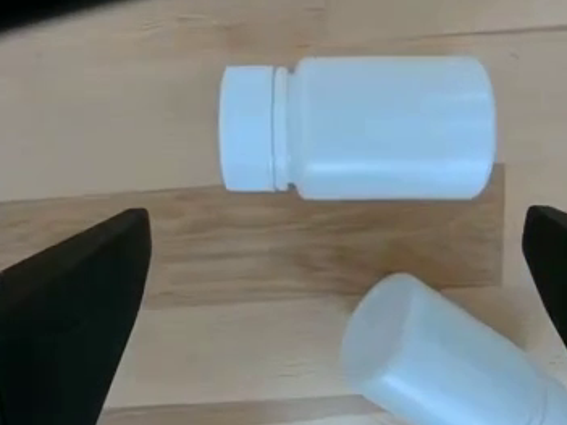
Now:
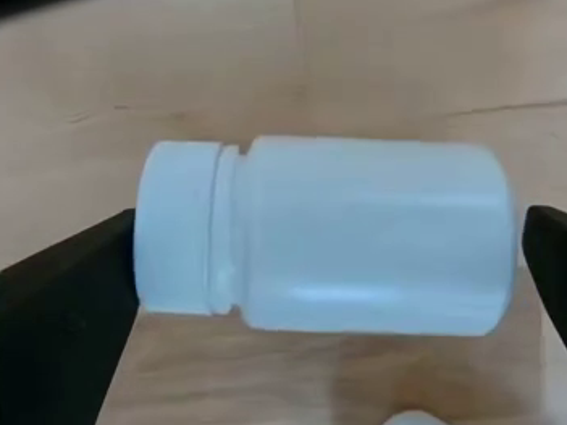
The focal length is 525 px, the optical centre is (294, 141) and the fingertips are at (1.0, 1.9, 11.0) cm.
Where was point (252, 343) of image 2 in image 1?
[273, 216]
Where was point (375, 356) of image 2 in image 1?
[365, 230]
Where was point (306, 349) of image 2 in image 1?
[313, 222]
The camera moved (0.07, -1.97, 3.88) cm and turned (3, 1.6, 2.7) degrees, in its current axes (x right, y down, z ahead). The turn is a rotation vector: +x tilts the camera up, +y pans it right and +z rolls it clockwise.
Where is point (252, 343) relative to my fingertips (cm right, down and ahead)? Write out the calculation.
In image 1: (273, 216)
Lens distortion: small
With the camera's turn undone = (273, 216) rotated by (-3, -1.6, -2.7) degrees = (262, 246)
Shift in y = 246 − 343 = -97 px
Pixels from centre = 246 − 141 = 105 px
Depth = (focal length × move down − pixels from centre × move ahead) / shift = (525 × (-1.97) − 105 × 3.88) / (-97) = (-1034.25 − 407.4) / (-97) = -1441.65 / (-97) = 14.9 cm
Right of the camera = (x − centre x) × depth / focal length = (252 − 294) × 14.9 / 525 = -1.2 cm
Down from the camera = (y − centre y) × depth / focal length = (343 − 141) × 14.9 / 525 = 5.7 cm
From the fingertips = (right, down, depth) − fingertips = (-1.2, 5.7, 14.9) − (1.0, 1.9, 11.0) = (-2.2, 3.8, 3.9) cm
Between the fingers? no
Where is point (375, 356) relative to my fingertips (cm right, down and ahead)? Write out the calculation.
In image 1: (365, 230)
Lens distortion: small
With the camera's turn undone = (365, 230) rotated by (-3, -1.6, -2.7) degrees = (356, 255)
Shift in y = 255 − 356 = -101 px
Pixels from centre = 255 − 141 = 114 px
Depth = (focal length × move down − pixels from centre × move ahead) / shift = (525 × (-1.97) − 114 × 3.88) / (-101) = (-1034.25 − 442.32) / (-101) = -1476.57 / (-101) = 14.6 cm
Right of the camera = (x − centre x) × depth / focal length = (375 − 294) × 14.6 / 525 = 2.3 cm
Down from the camera = (y − centre y) × depth / focal length = (356 − 141) × 14.6 / 525 = 6.0 cm
From the fingertips = (right, down, depth) − fingertips = (2.3, 6.0, 14.6) − (1.0, 1.9, 11.0) = (1.3, 4.1, 3.6) cm
Between the fingers? no
